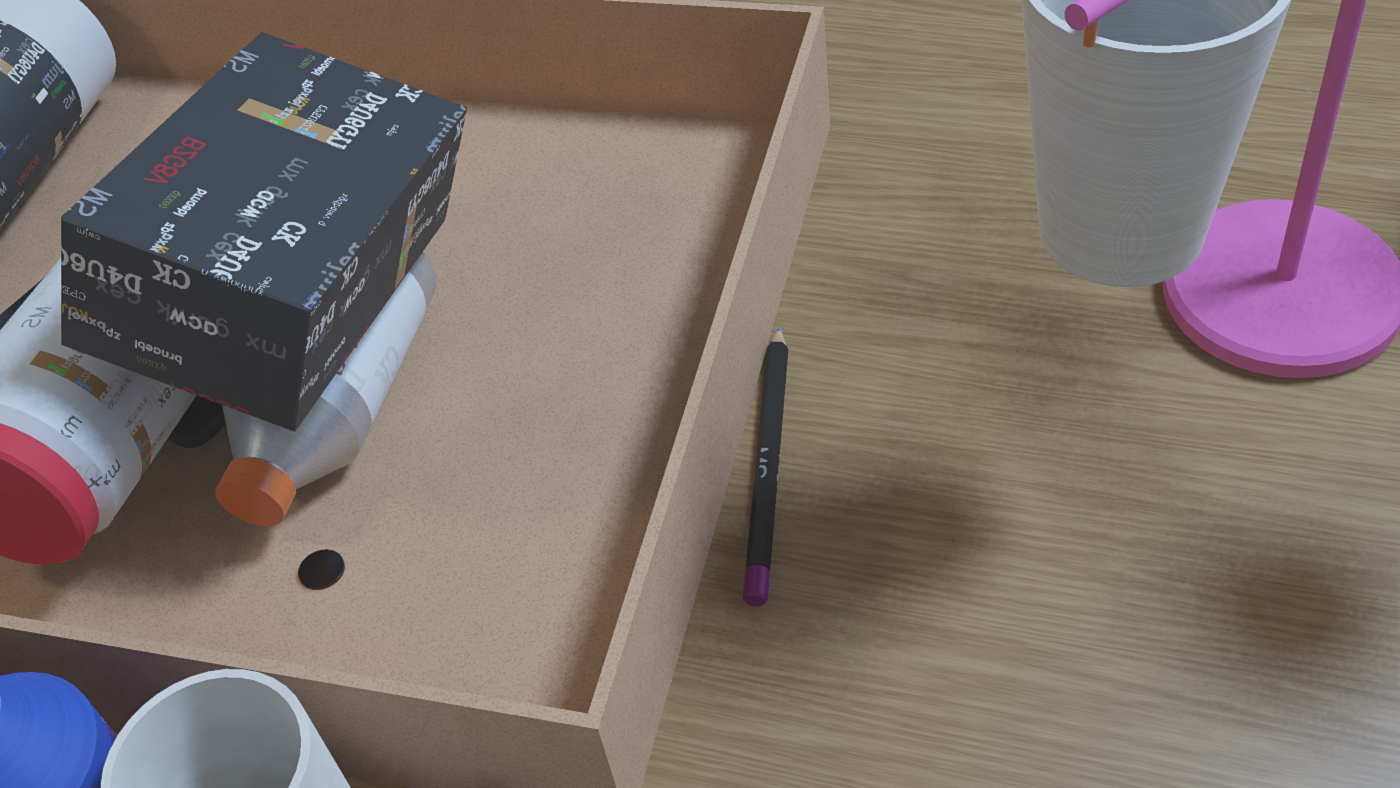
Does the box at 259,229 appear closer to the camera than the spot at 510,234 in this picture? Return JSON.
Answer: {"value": true}
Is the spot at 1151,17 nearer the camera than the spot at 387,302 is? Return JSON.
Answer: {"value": true}
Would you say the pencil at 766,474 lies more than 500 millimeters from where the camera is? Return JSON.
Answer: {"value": true}
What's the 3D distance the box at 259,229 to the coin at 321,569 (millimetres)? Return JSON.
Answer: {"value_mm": 155}
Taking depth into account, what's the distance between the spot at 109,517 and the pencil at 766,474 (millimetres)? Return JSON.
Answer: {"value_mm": 274}
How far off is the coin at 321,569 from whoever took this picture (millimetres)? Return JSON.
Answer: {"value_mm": 668}
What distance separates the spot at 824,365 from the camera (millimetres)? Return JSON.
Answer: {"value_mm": 720}
